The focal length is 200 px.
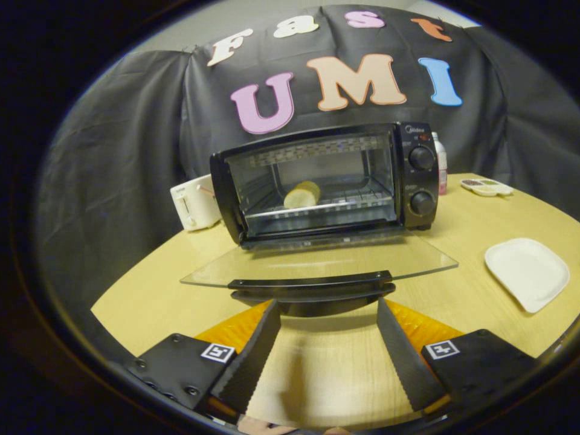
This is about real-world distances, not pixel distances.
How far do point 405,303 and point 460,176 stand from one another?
72.4 cm

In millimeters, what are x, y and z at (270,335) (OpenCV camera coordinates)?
(-17, 89, 109)

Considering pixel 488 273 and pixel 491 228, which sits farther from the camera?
pixel 491 228

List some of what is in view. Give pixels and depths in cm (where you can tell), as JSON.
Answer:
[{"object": "small dish", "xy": [486, 187], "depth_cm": 35.0}, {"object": "white appliance", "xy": [196, 202], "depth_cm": 54.5}, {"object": "white square plate", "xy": [527, 273]}, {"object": "black toaster oven", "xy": [414, 175], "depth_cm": 23.8}, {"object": "bottle", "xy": [441, 162]}, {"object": "wooden table", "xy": [471, 229], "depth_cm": 24.5}]

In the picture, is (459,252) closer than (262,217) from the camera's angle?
Yes

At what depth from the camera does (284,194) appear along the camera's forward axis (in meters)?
0.507

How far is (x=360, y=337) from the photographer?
0.500 ft

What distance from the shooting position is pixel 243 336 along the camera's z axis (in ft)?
0.294

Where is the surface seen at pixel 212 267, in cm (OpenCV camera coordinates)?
(-15.8, 11.0, 36.2)

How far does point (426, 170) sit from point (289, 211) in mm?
223

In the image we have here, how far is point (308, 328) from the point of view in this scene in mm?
185

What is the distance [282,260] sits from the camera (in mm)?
331

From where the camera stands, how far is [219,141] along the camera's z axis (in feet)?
2.735

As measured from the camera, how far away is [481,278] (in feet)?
0.488

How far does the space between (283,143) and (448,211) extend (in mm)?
375

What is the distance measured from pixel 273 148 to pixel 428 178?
0.239 meters

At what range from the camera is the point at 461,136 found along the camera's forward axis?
51.7 cm

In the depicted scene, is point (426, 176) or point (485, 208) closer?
point (426, 176)
